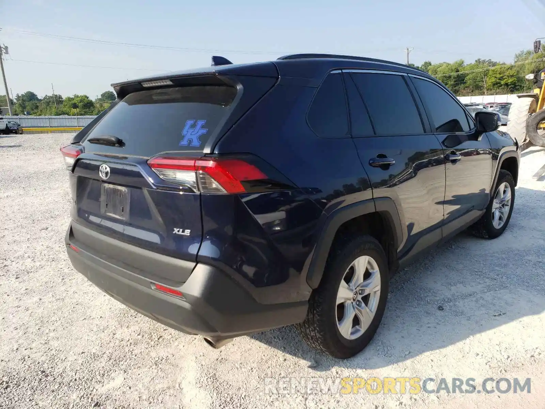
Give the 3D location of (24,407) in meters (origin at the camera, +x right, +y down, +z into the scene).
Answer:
(-1.40, 1.14, 2.16)

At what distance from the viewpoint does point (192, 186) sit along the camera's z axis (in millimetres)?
1783

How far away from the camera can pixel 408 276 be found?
368 centimetres

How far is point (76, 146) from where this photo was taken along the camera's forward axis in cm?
262

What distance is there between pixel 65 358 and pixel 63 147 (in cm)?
144

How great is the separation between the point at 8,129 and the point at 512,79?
261ft

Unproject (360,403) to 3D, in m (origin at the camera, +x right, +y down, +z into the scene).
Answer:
(0.50, 1.13, 2.17)

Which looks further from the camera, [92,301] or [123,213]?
[92,301]

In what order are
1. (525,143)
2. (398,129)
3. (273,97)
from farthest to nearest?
(525,143)
(398,129)
(273,97)

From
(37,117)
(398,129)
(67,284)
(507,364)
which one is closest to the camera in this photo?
(507,364)

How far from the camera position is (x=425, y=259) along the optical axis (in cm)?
409

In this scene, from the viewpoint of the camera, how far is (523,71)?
7150cm

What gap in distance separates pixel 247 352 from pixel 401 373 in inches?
39.3

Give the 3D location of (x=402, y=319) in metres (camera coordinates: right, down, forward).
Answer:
(1.00, 0.89, 2.97)

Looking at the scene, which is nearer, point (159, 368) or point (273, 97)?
point (273, 97)

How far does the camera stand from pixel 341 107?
2461mm

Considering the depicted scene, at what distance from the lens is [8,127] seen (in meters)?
32.1

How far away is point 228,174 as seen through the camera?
176 centimetres

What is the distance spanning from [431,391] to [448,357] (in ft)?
1.18

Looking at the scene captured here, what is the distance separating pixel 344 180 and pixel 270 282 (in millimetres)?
744

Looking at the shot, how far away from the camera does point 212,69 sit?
6.90 feet

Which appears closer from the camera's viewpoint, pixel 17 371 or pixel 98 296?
pixel 17 371

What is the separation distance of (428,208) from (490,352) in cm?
111
